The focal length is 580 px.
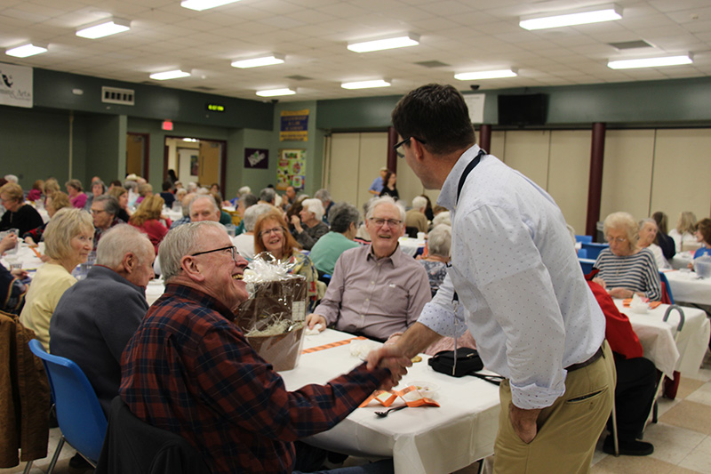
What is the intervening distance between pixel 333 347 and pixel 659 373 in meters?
2.36

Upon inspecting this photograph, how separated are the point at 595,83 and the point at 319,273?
28.6ft

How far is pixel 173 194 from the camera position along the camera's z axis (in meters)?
12.8

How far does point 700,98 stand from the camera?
33.3 feet

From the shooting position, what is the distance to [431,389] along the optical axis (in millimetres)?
2166

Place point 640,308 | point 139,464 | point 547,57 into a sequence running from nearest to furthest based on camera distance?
1. point 139,464
2. point 640,308
3. point 547,57

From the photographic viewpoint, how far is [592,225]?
1151cm

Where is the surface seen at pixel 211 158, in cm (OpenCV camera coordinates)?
(-460, -249, 1859)

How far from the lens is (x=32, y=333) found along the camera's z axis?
99.4 inches

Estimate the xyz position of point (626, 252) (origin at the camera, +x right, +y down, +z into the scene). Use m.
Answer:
(2.10, 0.12, 4.54)

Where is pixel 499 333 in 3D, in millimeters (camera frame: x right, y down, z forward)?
(384, 257, 1560)

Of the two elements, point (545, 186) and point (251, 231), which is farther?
point (545, 186)

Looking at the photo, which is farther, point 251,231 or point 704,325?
point 251,231

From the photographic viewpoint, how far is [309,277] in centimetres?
377

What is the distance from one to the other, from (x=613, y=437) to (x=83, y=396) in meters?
2.97

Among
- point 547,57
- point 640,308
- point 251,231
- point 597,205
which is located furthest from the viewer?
point 597,205

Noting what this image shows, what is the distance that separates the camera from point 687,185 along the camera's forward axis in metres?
10.8

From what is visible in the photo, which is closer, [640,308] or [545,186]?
[640,308]

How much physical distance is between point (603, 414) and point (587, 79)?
10306 mm

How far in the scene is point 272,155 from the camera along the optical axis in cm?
1705

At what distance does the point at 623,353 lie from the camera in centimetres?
332

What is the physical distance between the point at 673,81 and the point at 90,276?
10.8m

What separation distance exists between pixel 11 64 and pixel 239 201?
23.3 ft
